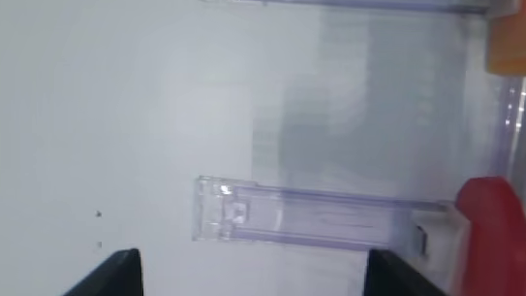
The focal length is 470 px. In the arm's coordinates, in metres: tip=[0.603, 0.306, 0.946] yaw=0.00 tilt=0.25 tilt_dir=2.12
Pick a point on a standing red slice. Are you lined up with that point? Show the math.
Standing red slice: at (497, 248)
Where the gripper would land: (284, 160)
Offset right in the picture ≈ 0.093 m
Offset up in the picture ≈ -0.024 m
Picture right, in the arm's axes = (cos(yaw), sin(yaw)) = (cos(0.00), sin(0.00)) = (1.000, 0.000)
Picture up, in the arm's axes = (-sin(yaw), cos(yaw)) = (0.000, 1.000)
Move = offset right · picture right + offset up · picture up = 0.093 · (1.000, 0.000) + (-0.024) · (0.000, 1.000) = (0.093, -0.024) m
New position = tip + move = (0.603, 0.306) + (0.093, -0.024) = (0.696, 0.282) m
Length of the move = √(0.093² + (-0.024)²) = 0.096 m
Lined up (within 0.02 m)? 0.096 ≥ 0.02, so no
